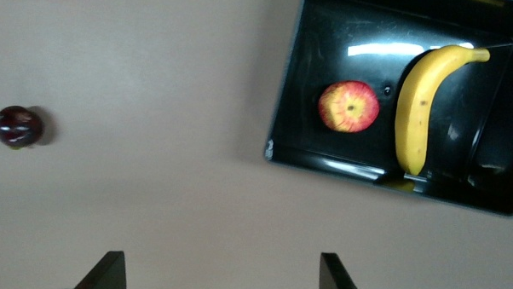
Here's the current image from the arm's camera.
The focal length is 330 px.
[request] If you cut out the banana and the apple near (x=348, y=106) and pasted them in a row reversing their left-to-right order, which would be leftmost, the apple or the banana?
[reply] the banana
[request] In the picture, is moving to the apple from the centre a move towards or away from the right edge?
[reply] towards
[request] If the camera pans left, does the banana leave the frame earlier or later than whatever is at the centre right now?
[reply] earlier
[request] If this photo were mirrored horizontally, on which side of the gripper would the dark round fruit near (x=17, y=126) appear, right or left?
[reply] right
[request] If pixels are streamed from the bottom row upward, does the dark round fruit near (x=17, y=126) arrive after the banana?
[reply] no
